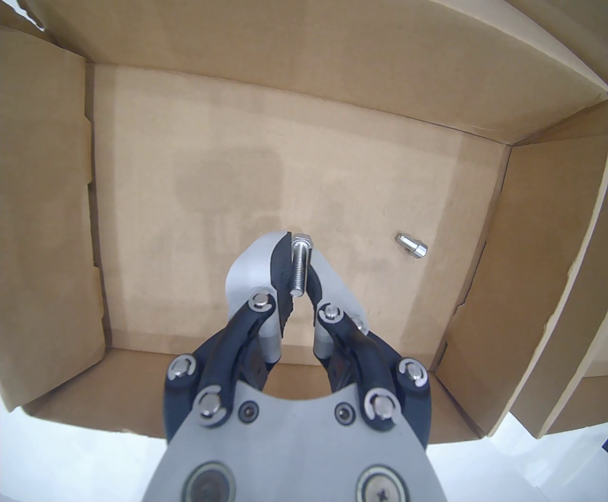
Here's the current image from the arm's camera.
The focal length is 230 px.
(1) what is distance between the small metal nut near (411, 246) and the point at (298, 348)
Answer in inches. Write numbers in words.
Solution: five inches
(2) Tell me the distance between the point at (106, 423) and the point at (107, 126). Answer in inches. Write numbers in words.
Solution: seven inches
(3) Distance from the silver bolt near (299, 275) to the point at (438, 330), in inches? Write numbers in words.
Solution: six inches
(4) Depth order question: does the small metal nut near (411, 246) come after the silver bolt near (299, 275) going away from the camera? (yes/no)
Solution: yes
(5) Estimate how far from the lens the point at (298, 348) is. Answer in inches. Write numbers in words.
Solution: eight inches
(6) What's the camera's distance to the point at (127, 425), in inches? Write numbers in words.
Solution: five inches
